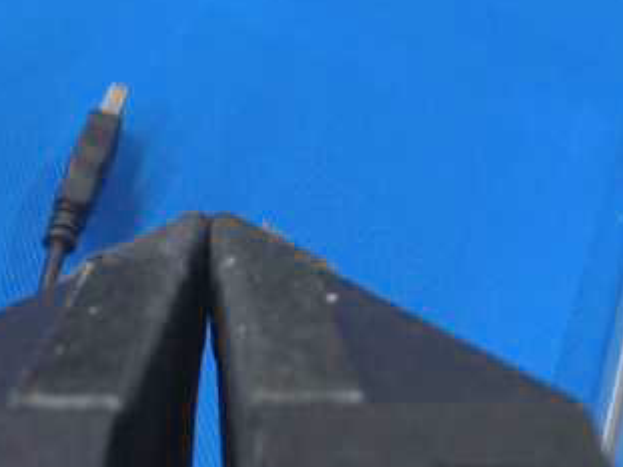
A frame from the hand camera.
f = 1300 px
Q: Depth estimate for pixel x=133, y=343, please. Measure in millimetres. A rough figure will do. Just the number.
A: 95
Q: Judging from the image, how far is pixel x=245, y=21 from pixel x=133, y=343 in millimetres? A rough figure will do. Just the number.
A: 243
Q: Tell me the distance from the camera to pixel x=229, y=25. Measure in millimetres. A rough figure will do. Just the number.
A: 328
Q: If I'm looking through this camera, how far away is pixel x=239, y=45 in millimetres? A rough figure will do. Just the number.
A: 325
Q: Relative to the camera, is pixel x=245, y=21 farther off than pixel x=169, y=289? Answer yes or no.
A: yes
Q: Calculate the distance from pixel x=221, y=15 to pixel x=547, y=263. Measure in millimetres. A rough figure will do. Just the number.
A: 102
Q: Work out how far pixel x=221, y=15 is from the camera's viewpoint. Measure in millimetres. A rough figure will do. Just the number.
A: 329
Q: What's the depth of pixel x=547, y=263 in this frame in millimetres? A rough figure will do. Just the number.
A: 312
